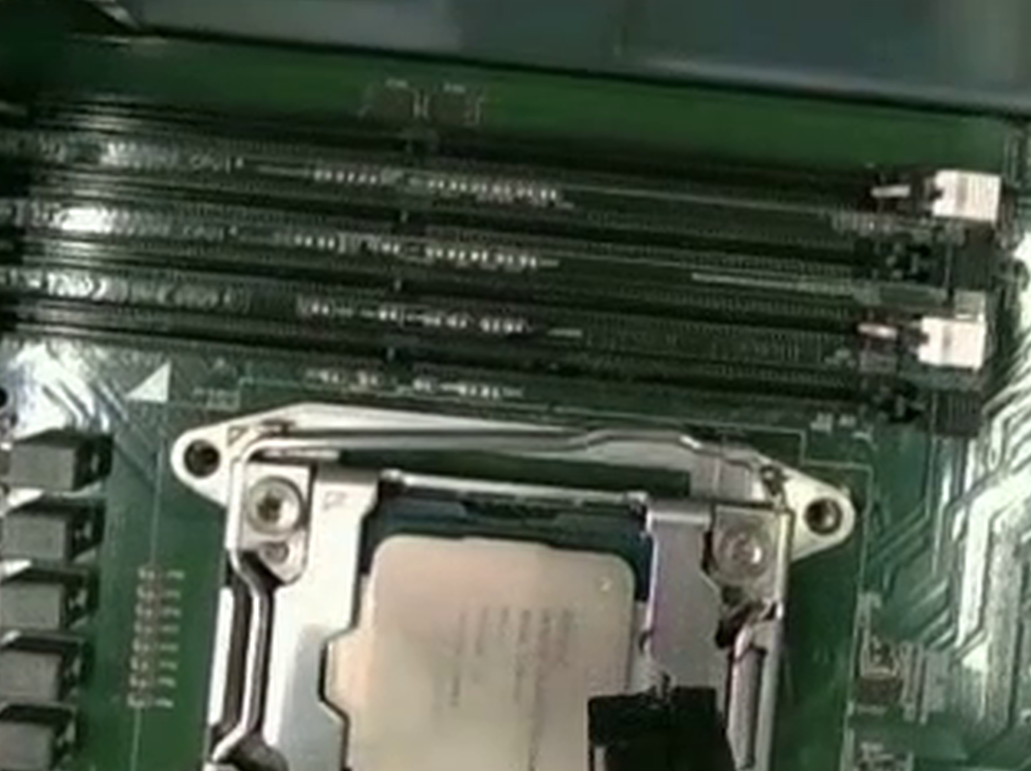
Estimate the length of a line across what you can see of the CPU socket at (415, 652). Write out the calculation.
True size: about 8.3 cm
Edges: (217, 638), (777, 678)
Size in pixels = sqrt((777 - 217)^2 + (678 - 638)^2) = 561 px
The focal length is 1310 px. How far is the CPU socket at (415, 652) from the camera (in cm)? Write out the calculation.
Distance from the camera = focal length * true size / size in pixels = 1310 * 8.3 / 561 = 19.4 cm
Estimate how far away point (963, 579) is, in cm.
19.9
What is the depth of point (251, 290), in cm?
19.5
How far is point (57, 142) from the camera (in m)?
0.194
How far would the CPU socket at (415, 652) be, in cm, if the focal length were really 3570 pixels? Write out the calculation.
Distance from the camera = focal length * true size / size in pixels = 3570 * 8.3 / 561 = 52.8 cm
